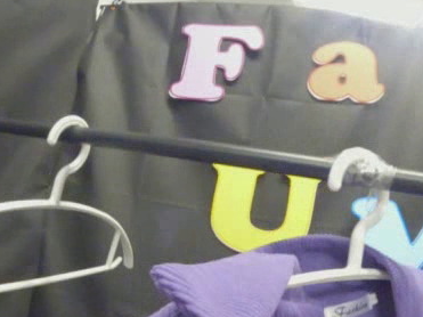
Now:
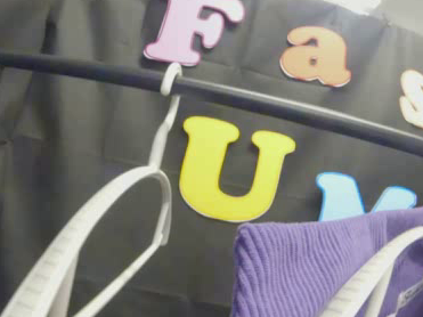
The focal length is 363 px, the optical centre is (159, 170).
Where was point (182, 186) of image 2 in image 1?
[213, 221]
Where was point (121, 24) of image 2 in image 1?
[147, 66]
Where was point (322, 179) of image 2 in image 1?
[358, 206]
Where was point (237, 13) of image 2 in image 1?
[257, 40]
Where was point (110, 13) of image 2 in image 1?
[135, 56]
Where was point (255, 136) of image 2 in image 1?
hidden
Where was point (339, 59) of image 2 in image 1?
[369, 74]
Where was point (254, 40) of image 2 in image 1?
[278, 66]
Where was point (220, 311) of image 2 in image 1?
out of view
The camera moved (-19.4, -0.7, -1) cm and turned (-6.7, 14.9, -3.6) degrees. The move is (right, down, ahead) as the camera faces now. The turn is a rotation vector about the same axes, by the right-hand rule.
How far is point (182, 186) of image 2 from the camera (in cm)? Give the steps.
In image 1: (213, 221)
Lens distortion: too large to triangulate
Depth ≈ 105.0 cm
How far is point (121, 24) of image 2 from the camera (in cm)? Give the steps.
In image 1: (147, 66)
Lens distortion: too large to triangulate
Depth ≈ 116.8 cm
